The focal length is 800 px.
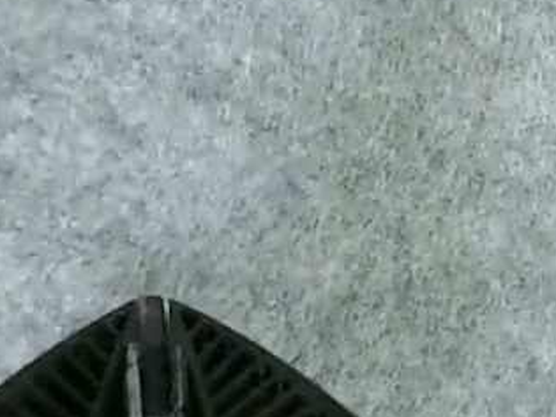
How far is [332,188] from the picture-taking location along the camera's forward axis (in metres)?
0.148

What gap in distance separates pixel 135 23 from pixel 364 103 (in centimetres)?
4.5

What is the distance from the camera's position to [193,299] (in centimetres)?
13.7

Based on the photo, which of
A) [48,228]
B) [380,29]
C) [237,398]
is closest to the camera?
[237,398]

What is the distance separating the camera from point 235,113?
0.461ft

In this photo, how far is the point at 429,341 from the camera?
0.154 m

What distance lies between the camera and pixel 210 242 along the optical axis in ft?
0.454

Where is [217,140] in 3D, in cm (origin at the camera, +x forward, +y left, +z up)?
(13.9, 1.0, 1.2)

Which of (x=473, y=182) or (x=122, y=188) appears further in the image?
(x=473, y=182)

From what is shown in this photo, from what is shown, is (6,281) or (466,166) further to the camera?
(466,166)

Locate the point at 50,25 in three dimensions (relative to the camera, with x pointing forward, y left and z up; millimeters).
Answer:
(127, 37, 30)

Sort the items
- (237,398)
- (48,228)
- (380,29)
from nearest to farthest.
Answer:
(237,398) < (48,228) < (380,29)

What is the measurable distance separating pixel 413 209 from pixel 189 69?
50 millimetres

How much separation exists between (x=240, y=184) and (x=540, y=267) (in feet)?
0.208

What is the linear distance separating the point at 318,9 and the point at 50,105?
0.172ft

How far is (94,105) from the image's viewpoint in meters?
0.130

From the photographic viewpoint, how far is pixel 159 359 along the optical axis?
0.398 feet

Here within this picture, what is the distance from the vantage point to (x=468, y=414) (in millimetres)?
157

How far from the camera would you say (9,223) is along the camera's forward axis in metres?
0.125

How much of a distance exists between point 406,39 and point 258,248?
4.9 cm

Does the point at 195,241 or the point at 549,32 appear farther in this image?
the point at 549,32

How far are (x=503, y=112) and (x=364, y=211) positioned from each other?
36 millimetres

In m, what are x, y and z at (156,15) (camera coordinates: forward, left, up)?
(0.135, 0.021, 0.033)
